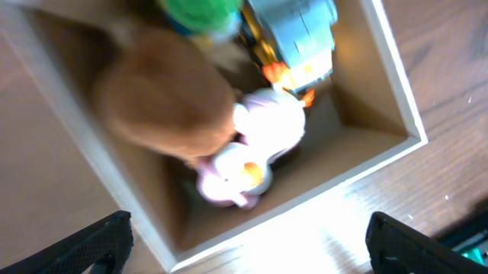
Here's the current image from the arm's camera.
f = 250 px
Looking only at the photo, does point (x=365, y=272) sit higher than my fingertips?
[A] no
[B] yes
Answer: A
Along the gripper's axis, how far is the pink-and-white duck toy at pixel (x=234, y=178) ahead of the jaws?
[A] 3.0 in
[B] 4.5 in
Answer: A
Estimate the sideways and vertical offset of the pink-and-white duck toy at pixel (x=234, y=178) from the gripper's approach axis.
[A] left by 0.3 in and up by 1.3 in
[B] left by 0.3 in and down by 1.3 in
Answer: B
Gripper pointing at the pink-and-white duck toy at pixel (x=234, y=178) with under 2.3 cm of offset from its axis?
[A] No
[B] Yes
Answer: A
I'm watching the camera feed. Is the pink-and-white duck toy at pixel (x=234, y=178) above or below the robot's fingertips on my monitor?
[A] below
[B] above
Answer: B
